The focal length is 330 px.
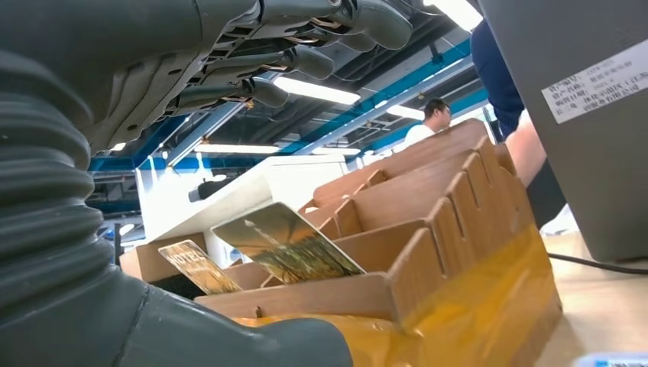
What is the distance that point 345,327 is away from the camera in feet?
0.425

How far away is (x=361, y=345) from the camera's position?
0.125m

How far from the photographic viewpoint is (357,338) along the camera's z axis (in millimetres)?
126
